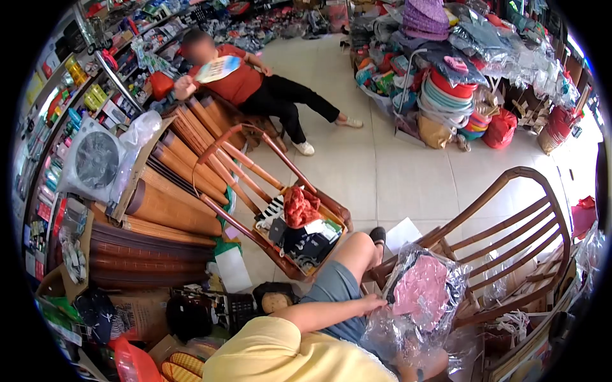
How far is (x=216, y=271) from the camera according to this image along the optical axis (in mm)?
1100

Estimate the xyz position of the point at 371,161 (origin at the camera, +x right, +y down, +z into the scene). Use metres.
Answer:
(0.420, -0.160, 1.300)

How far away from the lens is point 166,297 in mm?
723

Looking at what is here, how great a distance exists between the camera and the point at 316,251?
71.7 centimetres

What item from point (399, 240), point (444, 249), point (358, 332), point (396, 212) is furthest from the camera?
point (396, 212)

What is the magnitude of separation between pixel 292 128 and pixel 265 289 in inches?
38.05

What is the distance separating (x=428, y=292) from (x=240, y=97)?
145.9 cm

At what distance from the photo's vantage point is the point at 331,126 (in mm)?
1531

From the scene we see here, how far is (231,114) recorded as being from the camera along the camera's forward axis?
124.0 cm

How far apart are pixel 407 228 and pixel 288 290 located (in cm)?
76.3

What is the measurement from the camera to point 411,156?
124.5 cm

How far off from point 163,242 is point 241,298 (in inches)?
21.15

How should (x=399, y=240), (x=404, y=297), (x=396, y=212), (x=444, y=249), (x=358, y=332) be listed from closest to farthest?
(x=358, y=332) → (x=404, y=297) → (x=444, y=249) → (x=399, y=240) → (x=396, y=212)

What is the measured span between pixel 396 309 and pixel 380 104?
137.2 cm

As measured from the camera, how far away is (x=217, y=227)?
1198mm

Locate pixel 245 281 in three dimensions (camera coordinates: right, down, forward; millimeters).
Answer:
(-393, 583, 1033)

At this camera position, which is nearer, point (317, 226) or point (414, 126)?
point (317, 226)

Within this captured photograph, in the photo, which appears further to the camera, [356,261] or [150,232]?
[150,232]

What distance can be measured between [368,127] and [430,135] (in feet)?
1.616

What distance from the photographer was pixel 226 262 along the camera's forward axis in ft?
3.609

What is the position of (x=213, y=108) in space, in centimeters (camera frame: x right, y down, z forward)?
(-69.1, -53.7, 118.4)

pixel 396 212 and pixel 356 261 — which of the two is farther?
pixel 396 212

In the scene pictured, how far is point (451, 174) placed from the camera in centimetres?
111.2
